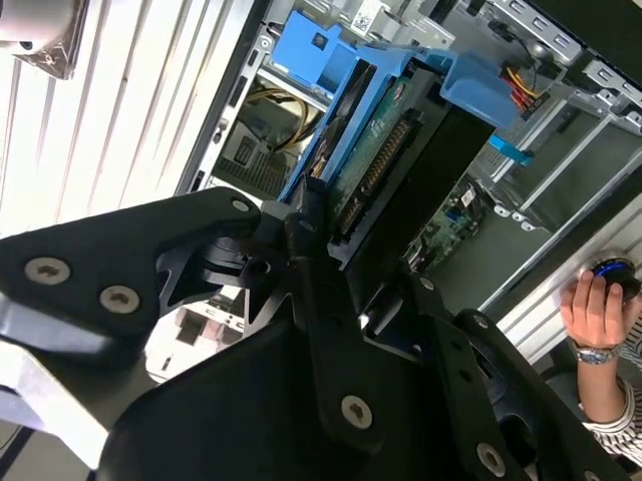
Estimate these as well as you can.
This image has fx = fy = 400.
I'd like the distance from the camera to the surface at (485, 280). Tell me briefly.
About 455 millimetres from the camera.
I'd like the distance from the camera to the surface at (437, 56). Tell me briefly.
About 112 millimetres from the camera.
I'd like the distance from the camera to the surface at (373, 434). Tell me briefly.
About 62 millimetres from the camera.
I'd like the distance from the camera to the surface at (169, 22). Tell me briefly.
About 447 millimetres from the camera.
